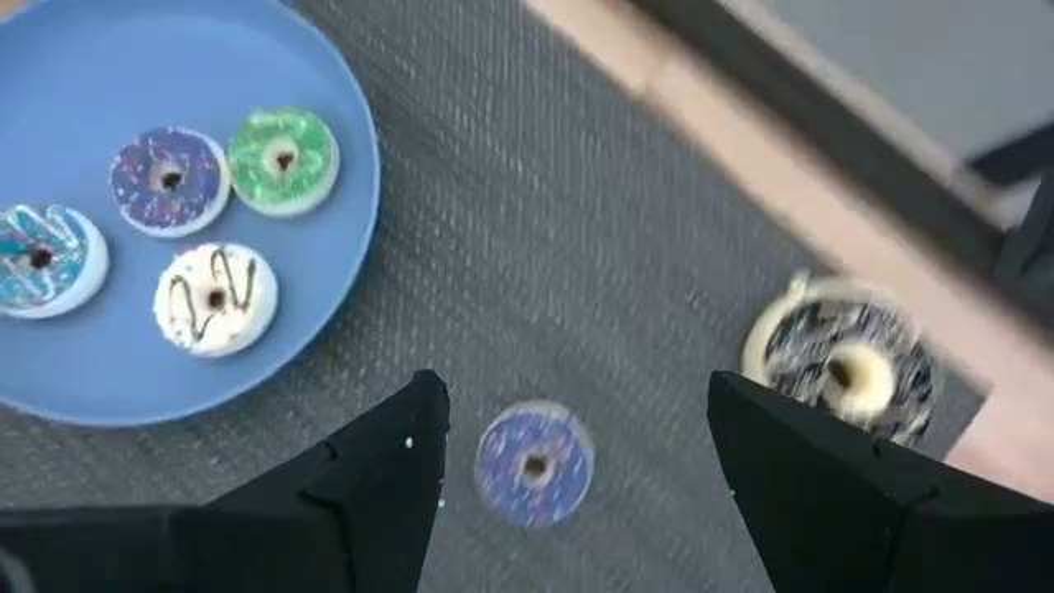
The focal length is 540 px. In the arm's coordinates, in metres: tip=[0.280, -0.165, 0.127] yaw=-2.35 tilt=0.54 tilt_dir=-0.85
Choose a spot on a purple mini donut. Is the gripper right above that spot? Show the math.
Purple mini donut: at (534, 465)
Where the gripper would land: (541, 398)
Offset right in the image: about -0.004 m
Offset up in the image: about -0.029 m
Image right, in the arm's axes = (cos(yaw), sin(yaw)) = (cos(-2.35), sin(-2.35)) = (-0.703, -0.711)
Image up, in the arm's axes = (-sin(yaw), cos(yaw)) = (0.711, -0.703)
Move = offset right * image right + offset up * image up = -0.004 * (-0.703, -0.711) + (-0.029) * (0.711, -0.703) = (-0.018, 0.023) m
Target = tip + move = (0.280, -0.165) + (-0.018, 0.023) = (0.262, -0.142) m
Length of the move = sqrt((-0.018)^2 + 0.023^2) = 0.029 m
Lined up (within 0.02 m)? 0.029 >= 0.02, so no
